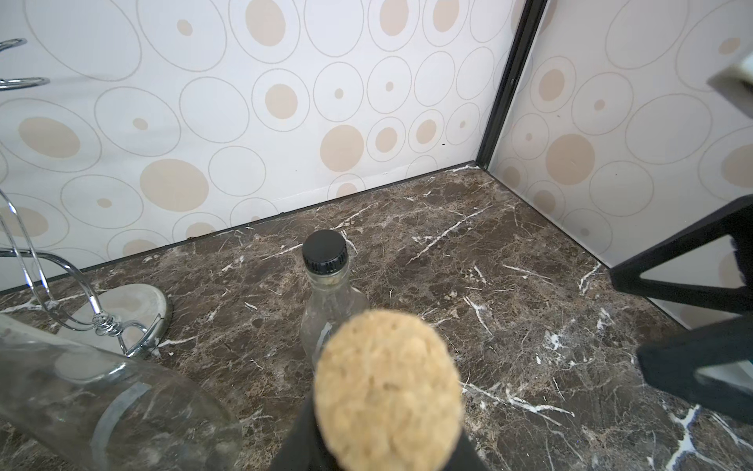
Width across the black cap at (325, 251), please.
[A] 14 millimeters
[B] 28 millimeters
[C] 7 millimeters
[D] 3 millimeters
B
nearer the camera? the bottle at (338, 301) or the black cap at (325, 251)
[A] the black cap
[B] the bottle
A
